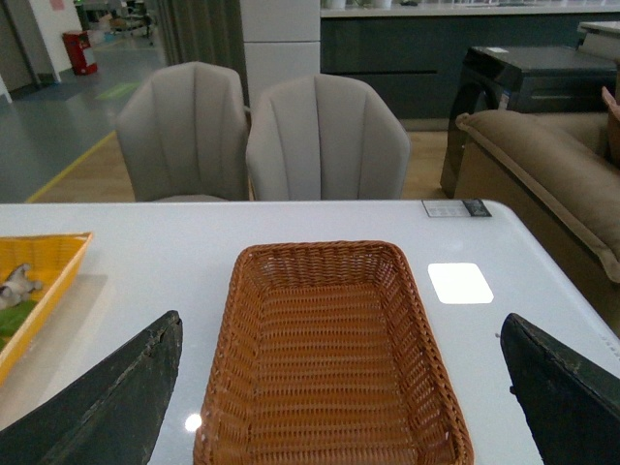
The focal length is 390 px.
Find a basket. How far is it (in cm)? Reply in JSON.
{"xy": [327, 372], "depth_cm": 46.1}
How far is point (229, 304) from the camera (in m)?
0.477
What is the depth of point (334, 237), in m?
0.725
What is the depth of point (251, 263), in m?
0.561
